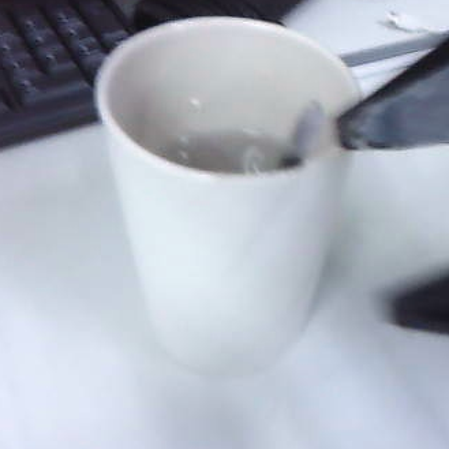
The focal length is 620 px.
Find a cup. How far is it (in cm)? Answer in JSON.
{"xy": [229, 246], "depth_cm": 19.4}
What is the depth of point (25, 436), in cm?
23.3
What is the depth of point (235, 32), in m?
0.23
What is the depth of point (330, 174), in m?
0.19
